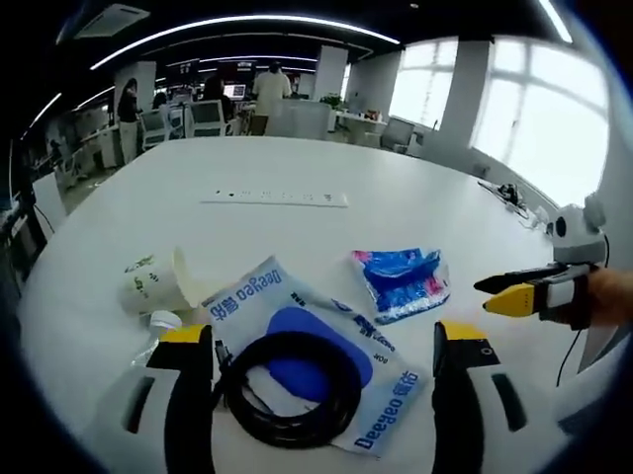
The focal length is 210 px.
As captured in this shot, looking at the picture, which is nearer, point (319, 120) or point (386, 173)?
point (386, 173)

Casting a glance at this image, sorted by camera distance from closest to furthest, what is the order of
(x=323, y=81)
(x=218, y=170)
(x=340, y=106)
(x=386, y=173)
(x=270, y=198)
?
(x=270, y=198) → (x=218, y=170) → (x=386, y=173) → (x=340, y=106) → (x=323, y=81)

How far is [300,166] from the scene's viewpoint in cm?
56.8

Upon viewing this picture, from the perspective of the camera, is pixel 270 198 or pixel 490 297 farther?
pixel 270 198

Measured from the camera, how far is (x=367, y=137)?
2.759m

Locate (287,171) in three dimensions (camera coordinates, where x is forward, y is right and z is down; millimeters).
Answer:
(523, -93, -166)

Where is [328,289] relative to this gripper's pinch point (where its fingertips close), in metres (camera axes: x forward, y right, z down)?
(0.120, 0.010, 0.016)

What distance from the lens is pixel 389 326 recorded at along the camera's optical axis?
213 mm

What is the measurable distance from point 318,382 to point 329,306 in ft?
0.280

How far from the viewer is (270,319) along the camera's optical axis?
0.187 m

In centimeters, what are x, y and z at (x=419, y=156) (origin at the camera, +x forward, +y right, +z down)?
(288.8, 153.3, -124.0)

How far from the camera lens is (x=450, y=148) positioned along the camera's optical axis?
7.593 ft

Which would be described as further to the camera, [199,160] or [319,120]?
[319,120]

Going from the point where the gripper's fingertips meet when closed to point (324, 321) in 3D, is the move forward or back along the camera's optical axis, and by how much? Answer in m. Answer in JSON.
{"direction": "forward", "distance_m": 0.077}

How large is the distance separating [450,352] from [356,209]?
1.185 feet

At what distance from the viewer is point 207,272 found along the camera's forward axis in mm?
231

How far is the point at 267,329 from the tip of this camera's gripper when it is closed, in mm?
83

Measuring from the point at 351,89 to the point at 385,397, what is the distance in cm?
707.2

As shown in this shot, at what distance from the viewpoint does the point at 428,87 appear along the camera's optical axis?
100.95 inches

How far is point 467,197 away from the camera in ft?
2.220

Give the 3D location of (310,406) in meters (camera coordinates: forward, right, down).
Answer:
(0.128, -0.011, 0.141)

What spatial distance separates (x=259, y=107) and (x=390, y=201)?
2.423 meters

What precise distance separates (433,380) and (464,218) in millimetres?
483

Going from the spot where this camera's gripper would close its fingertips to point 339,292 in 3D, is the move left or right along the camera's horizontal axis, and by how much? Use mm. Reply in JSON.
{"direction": "right", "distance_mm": 23}

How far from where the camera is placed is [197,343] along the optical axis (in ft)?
0.241

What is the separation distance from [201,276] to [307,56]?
645.6cm

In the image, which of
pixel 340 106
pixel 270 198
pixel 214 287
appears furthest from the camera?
pixel 340 106
